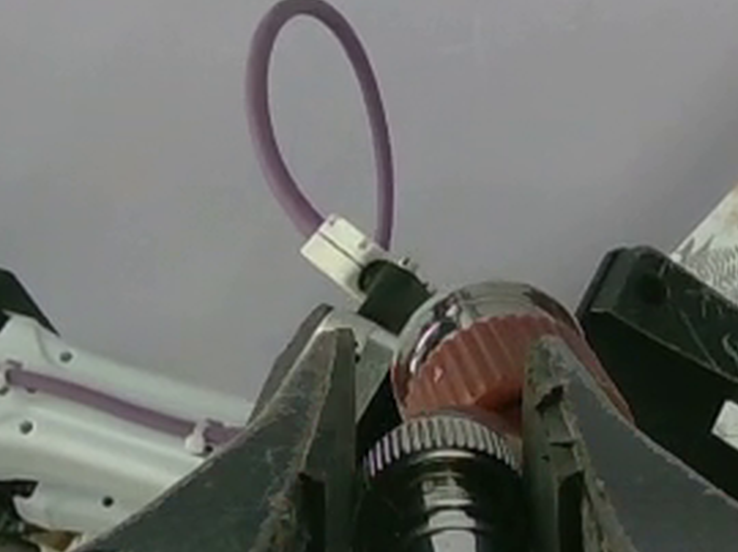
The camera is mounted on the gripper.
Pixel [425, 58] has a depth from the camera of 754 mm.
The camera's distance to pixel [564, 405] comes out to 115 mm.
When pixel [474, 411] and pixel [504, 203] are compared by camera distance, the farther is pixel [504, 203].
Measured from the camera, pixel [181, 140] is 774 mm away.
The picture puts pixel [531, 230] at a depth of 827 mm.
